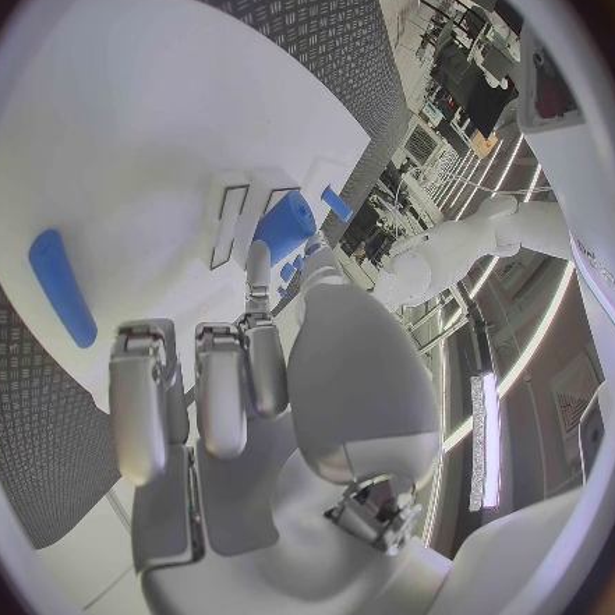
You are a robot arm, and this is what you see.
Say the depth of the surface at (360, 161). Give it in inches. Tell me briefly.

From the viewpoint of this photo, the surface at (360, 161) is 12 inches away.

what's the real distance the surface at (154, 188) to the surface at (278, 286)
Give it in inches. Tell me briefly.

The Euclidean distance from the surface at (154, 188) to the surface at (278, 286) measures 11 inches.

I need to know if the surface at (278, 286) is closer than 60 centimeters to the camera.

yes

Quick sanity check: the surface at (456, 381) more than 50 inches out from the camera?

yes

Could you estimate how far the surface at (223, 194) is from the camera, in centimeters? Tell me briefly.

The range from the camera to the surface at (223, 194) is 9 centimeters.

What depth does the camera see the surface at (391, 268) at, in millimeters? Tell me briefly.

The camera is separated from the surface at (391, 268) by 335 millimeters.

